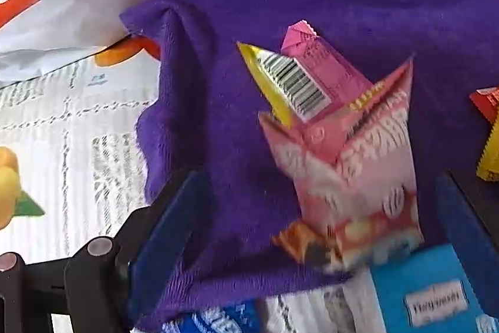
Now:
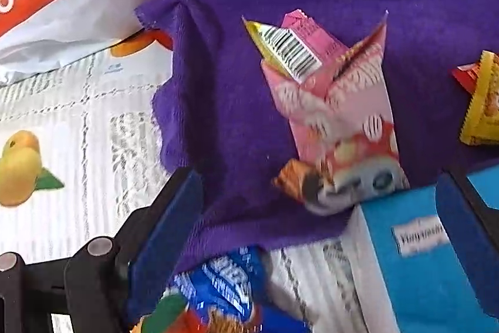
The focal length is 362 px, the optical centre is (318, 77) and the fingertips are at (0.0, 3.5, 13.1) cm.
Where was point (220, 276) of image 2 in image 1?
[211, 328]
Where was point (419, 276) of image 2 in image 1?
out of view
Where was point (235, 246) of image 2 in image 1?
[227, 301]
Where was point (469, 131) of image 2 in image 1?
[487, 165]
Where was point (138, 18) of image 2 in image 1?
[124, 24]
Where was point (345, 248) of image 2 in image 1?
[348, 296]
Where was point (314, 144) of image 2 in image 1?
[320, 211]
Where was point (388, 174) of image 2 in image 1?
[405, 244]
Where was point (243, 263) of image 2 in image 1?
[237, 315]
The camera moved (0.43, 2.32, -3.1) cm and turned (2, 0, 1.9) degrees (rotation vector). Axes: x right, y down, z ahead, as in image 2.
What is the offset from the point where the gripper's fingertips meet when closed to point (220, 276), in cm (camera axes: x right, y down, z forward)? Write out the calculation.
In image 1: (211, 328)
Lens distortion: too large to triangulate
Estimated depth ≈ 16.5 cm
Right of the camera ≈ -5.2 cm
Down from the camera ≈ 10.5 cm
Offset = (right, down, depth) - fingertips = (-5.2, 10.5, 16.5) - (0.0, 3.5, 13.1) = (-5.2, 7.0, 3.4) cm
Between the fingers? no
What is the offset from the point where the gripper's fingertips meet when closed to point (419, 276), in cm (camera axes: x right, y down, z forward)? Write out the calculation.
In image 1: out of view, so can't triangulate
Estimated depth ≈ 13.8 cm
Right of the camera ≈ 4.5 cm
Down from the camera ≈ 8.8 cm
Offset = (right, down, depth) - fingertips = (4.5, 8.8, 13.8) - (0.0, 3.5, 13.1) = (4.5, 5.3, 0.7) cm
Between the fingers? no
